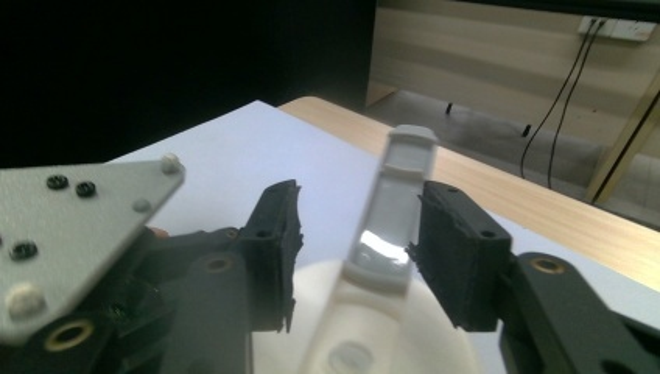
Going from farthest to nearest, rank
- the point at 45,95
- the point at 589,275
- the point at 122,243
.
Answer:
the point at 45,95 > the point at 589,275 > the point at 122,243

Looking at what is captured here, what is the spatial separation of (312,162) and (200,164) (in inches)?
5.08

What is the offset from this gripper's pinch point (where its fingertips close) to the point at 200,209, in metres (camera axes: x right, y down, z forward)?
(-0.134, 0.016, 0.215)

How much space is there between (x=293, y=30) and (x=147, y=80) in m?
0.410

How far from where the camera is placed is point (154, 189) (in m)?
0.096

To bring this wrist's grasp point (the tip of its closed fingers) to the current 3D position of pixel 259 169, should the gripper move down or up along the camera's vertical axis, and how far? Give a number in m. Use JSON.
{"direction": "up", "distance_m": 0.026}

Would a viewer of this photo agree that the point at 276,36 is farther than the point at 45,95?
Yes

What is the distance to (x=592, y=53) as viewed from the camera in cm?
105.4

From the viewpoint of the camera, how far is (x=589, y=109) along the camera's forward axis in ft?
3.749

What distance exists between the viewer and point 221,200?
33.7 centimetres

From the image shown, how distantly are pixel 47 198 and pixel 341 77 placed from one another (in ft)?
3.772

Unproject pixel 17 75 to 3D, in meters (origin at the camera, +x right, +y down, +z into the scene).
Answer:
(-0.490, -0.174, 0.529)

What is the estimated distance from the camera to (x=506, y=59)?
1.217 m

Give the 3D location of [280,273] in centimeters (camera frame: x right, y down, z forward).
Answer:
(-1.0, 1.9, 7.3)

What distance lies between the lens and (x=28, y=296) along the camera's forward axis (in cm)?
6.2

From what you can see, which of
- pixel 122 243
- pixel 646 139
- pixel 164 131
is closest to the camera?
pixel 122 243

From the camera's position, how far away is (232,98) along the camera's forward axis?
0.856 metres

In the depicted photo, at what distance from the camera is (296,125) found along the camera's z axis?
451 millimetres

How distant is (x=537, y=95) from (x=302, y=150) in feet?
3.808

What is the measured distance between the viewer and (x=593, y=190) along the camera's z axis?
1273 mm

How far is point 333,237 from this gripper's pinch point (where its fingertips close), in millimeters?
186

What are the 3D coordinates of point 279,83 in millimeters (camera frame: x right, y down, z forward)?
(-141, -290, 951)

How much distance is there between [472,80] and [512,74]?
147 mm

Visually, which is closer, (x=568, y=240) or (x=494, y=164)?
(x=568, y=240)

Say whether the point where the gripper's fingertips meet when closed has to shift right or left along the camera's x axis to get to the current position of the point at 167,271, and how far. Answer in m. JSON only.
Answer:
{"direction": "left", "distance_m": 0.048}

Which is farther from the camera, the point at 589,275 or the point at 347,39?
the point at 347,39
